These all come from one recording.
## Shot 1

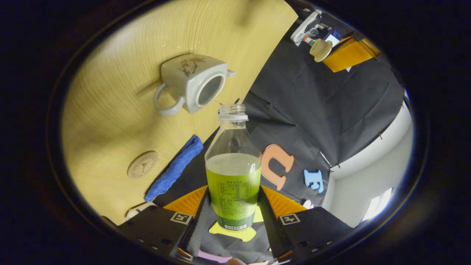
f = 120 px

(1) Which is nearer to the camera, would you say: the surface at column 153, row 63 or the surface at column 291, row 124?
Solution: The surface at column 153, row 63.
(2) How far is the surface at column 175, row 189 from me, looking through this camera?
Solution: 46.2 centimetres.
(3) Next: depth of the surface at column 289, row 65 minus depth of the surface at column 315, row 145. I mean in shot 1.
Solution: -41.7 centimetres.
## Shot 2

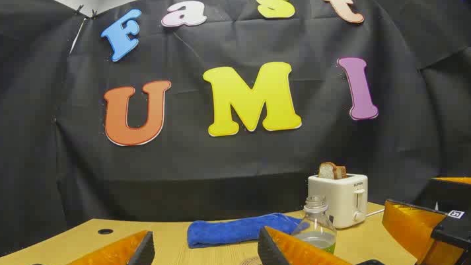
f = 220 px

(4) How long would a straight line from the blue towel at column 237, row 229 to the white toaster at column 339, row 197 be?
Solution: 29.5 centimetres.
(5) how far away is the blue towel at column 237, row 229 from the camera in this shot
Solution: 53.0 centimetres.
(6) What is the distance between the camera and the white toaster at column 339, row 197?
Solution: 47.2 centimetres.
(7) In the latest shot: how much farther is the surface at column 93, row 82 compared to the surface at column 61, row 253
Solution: 49.4 centimetres.
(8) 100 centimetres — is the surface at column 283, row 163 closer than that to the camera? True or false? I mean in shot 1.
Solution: True.
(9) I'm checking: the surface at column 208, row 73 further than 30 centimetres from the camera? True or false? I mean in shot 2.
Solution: True.
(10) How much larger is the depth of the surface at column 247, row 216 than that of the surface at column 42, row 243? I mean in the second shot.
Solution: 37.5 centimetres.
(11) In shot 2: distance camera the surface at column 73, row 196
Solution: 67.2 centimetres.
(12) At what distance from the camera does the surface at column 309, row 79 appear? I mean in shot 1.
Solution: 69.6 centimetres.
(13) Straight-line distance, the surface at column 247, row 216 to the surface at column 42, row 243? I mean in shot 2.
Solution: 68.8 centimetres.
